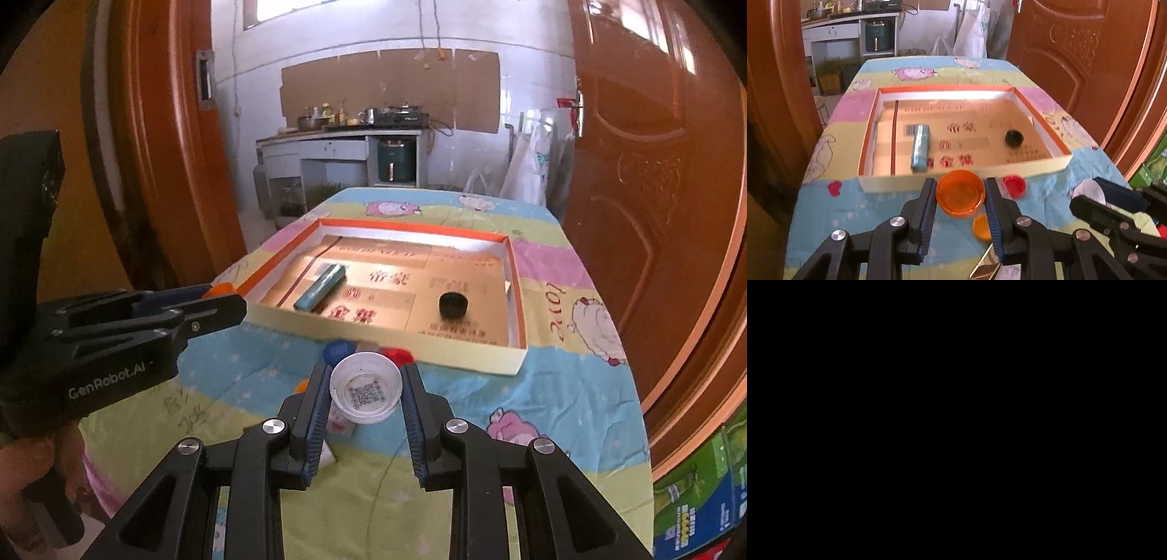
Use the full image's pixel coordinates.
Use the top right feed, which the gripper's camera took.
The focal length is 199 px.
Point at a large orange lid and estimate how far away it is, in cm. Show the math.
Pixel: (959, 197)
Edges: (960, 169), (960, 218)
Size in the image = 218 - 169 = 49 px
Actual size ≈ 3.0 cm
Depth = focal length · actual size / size in the image = 199 · 3.0 / 49 = 12.2 cm
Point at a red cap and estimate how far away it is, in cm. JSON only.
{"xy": [1014, 185], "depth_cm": 24.5}
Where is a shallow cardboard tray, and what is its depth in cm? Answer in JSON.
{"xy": [963, 138], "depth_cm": 31.4}
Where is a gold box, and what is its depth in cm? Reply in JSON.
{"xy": [985, 265], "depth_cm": 15.5}
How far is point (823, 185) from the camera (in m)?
0.207
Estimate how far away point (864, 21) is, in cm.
136.5
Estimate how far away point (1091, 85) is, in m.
0.607
